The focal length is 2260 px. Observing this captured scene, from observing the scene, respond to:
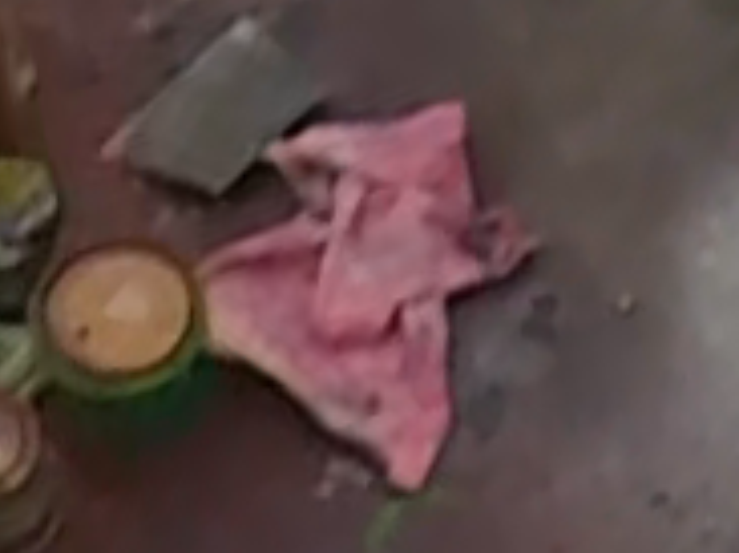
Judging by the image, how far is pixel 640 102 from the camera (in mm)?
1612

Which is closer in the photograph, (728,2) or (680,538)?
(680,538)

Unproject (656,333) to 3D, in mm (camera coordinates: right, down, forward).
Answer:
(192, 38, 1515)

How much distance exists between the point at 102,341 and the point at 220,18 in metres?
0.37

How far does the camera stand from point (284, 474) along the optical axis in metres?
1.45

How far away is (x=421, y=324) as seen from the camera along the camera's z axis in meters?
1.50

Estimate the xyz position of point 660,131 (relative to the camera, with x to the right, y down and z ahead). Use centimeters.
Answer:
(20.7, -10.4, 161.0)

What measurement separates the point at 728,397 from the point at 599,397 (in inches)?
3.43

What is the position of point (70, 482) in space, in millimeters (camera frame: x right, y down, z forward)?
(-190, 131, 1439)

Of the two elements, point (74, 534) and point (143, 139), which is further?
point (143, 139)

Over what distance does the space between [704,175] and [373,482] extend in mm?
338

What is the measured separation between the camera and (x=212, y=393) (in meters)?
1.45

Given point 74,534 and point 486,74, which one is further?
point 486,74

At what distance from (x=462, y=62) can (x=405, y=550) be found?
362mm

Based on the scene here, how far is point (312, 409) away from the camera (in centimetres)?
147.1

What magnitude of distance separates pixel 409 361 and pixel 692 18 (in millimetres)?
371

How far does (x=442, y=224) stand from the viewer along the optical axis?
153.7 cm

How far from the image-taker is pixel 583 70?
161.7 centimetres

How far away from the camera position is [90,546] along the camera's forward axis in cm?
143.1

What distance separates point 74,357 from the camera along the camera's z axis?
1.37 metres

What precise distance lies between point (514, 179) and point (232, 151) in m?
0.20
